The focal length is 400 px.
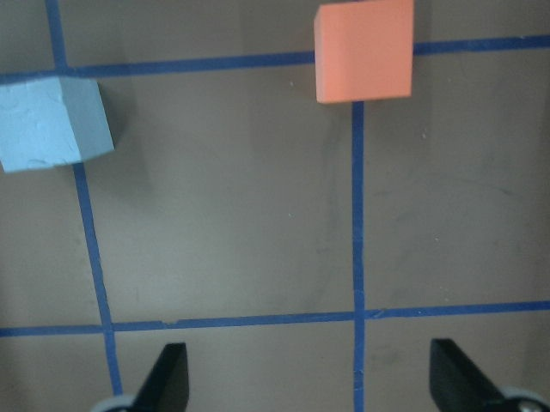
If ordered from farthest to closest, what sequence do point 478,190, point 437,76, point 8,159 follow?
point 478,190
point 437,76
point 8,159

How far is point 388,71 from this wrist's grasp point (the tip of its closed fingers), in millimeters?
190

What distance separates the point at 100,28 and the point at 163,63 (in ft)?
0.184

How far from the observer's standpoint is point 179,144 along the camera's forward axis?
34.1 cm

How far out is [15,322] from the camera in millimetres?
388

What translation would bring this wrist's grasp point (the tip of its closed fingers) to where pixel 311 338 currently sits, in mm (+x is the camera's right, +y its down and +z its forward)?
(22, 71, 226)

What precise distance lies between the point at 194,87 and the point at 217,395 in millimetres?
300

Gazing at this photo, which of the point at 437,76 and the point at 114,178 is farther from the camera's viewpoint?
the point at 114,178

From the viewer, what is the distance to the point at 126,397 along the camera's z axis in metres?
0.408

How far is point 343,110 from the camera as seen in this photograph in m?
0.331

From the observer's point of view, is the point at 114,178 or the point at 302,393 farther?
the point at 302,393

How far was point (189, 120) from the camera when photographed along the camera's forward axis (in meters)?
0.335

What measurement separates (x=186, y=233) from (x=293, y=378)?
0.181 meters

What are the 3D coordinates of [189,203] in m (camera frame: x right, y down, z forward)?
(-0.077, -0.002, 0.354)

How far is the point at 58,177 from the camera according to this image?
350 millimetres

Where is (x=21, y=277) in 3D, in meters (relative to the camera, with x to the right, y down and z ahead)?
(-0.241, 0.068, 0.376)

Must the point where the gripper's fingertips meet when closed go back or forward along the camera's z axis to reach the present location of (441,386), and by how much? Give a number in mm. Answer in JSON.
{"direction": "back", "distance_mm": 26}

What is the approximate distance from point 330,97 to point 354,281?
0.578 feet

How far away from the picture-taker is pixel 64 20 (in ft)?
1.039

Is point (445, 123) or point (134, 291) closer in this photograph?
point (445, 123)

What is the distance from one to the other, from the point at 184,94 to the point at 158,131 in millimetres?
38

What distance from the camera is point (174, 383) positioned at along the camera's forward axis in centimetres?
12.8

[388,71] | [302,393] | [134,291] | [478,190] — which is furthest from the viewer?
[302,393]

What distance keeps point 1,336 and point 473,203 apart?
465 millimetres

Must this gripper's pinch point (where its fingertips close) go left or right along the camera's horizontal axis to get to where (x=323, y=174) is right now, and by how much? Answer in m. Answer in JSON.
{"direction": "right", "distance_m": 0.029}

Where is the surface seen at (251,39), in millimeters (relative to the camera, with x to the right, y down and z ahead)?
(-20, -132, 318)

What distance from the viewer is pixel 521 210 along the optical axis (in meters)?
0.350
